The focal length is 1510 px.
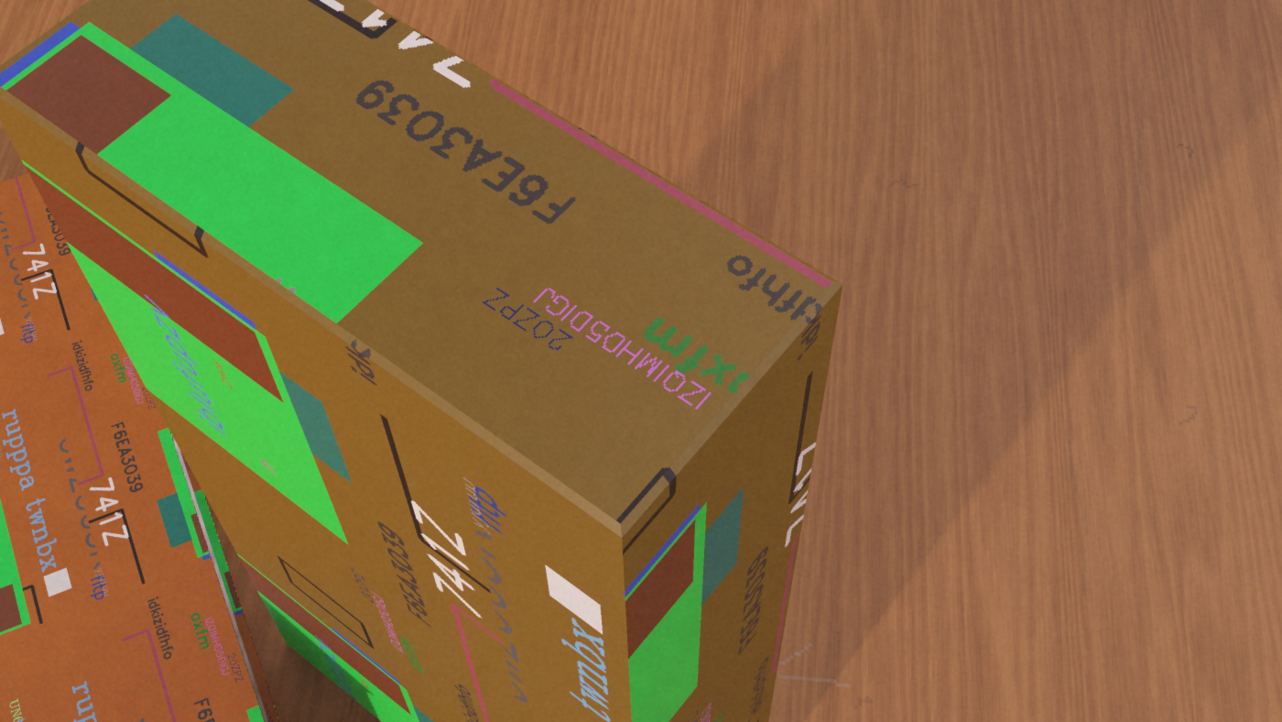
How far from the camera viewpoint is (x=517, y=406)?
0.504 ft

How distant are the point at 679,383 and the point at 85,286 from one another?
0.231m

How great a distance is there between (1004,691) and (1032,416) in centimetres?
6.9

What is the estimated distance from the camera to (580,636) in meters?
0.179

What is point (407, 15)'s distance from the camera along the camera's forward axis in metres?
0.430

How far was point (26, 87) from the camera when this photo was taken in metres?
0.178

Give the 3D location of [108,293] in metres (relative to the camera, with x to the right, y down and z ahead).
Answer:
(-0.075, -0.009, 0.211)

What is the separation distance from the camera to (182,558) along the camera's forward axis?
1.005 feet

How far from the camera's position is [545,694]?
209mm

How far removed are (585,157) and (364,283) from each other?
0.096 feet

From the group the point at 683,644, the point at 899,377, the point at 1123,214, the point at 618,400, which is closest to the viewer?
the point at 618,400

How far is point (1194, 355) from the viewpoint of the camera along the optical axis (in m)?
0.364

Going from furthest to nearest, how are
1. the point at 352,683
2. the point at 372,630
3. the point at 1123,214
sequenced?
the point at 1123,214, the point at 352,683, the point at 372,630

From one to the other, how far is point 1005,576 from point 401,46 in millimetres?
206

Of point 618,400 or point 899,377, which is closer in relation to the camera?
point 618,400

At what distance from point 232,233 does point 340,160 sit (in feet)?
0.049

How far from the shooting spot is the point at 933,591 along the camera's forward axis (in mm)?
332

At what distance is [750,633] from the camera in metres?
0.221

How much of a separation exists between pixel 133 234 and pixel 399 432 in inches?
1.73

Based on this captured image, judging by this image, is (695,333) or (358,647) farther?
(358,647)

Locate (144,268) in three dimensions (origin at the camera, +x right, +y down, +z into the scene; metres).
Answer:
(-0.063, -0.012, 0.190)

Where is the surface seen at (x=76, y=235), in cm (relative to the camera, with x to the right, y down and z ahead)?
(-7.5, -1.7, 20.0)
